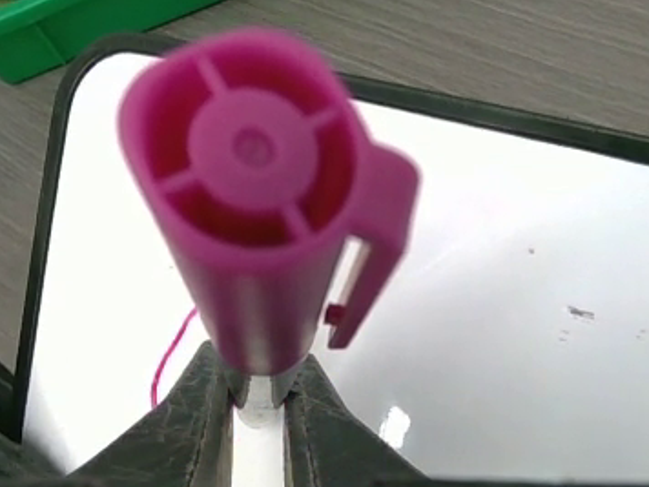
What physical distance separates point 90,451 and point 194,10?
320 mm

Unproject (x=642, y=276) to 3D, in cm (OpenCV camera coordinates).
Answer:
(6.9, 0.7, 15.9)

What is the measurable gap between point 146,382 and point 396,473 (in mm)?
143

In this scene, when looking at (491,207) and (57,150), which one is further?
(57,150)

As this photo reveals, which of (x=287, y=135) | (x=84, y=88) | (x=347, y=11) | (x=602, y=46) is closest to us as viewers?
(x=287, y=135)

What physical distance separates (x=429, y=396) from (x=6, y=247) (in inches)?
12.53

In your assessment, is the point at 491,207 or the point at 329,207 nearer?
the point at 329,207

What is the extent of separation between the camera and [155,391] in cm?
20.8

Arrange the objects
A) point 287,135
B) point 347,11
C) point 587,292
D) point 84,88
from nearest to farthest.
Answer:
point 287,135, point 587,292, point 84,88, point 347,11

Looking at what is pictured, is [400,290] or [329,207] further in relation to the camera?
[400,290]

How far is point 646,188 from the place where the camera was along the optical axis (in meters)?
0.16

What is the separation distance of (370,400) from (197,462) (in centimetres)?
10.7

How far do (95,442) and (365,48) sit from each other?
286mm

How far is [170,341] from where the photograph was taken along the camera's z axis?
0.21m

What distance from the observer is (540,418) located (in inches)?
6.68

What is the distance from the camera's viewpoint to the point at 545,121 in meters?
0.17

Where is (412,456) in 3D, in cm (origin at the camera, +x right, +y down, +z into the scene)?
(2.3, 5.5, 18.3)

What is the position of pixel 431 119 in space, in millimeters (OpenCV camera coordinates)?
(25, -30, 176)

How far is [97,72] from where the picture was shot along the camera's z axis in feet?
0.69

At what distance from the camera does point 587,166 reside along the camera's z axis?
16.3cm

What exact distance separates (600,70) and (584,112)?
1.07 inches

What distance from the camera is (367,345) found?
18.5 centimetres

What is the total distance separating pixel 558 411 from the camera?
0.17 meters
